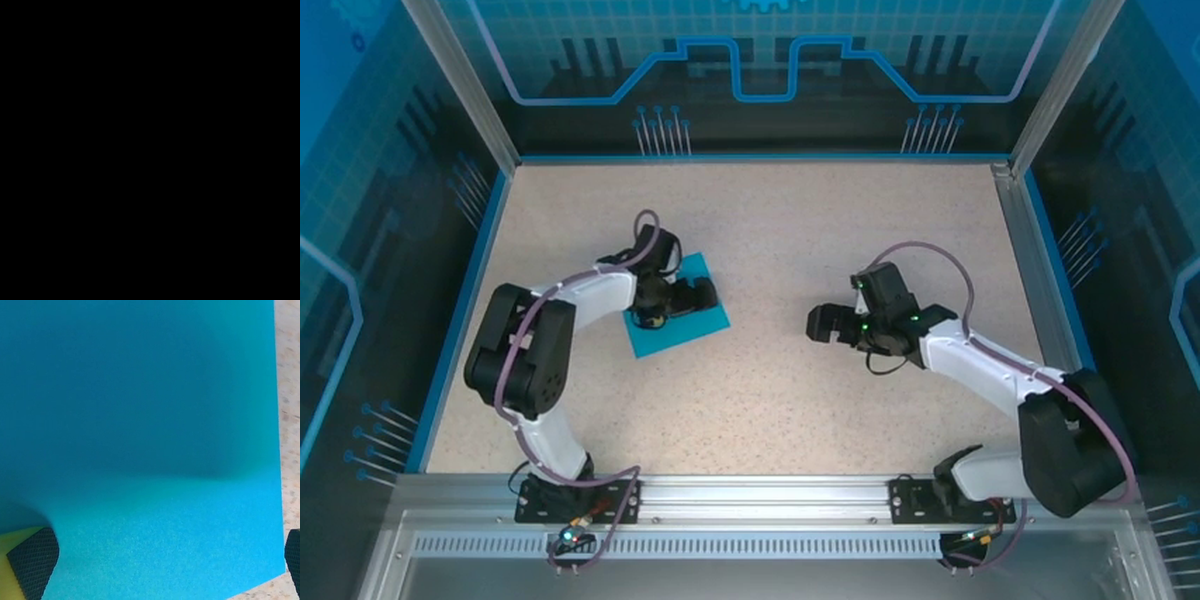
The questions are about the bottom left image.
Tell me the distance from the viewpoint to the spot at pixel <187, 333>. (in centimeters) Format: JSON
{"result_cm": 9.2}
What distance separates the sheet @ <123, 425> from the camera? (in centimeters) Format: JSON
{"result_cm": 9.3}
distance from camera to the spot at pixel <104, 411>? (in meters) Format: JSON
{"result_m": 0.091}
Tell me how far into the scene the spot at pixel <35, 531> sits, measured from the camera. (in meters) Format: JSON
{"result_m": 0.085}
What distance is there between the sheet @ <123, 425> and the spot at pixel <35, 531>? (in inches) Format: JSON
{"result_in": 1.9}
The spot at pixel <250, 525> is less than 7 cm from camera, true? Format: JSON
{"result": false}
